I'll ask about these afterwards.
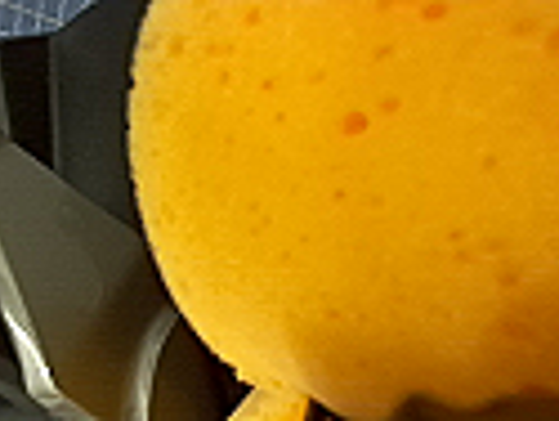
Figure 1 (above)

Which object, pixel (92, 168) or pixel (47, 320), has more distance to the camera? pixel (92, 168)
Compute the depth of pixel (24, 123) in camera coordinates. approximately 13.4in
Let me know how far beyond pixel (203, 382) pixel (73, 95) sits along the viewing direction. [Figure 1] approximately 6.5in
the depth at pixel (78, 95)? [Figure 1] approximately 13.5in
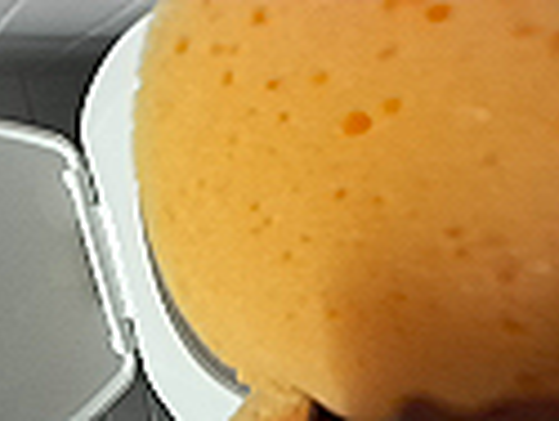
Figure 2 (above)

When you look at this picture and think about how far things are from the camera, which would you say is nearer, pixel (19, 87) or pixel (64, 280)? pixel (64, 280)
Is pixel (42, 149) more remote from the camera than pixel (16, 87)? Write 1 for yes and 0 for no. 0
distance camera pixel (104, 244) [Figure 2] approximately 16.1in
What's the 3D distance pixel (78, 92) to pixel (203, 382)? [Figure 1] approximately 11.0in
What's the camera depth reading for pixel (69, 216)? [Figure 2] approximately 16.8in
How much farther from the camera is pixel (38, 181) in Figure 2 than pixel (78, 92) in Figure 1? 3.0in
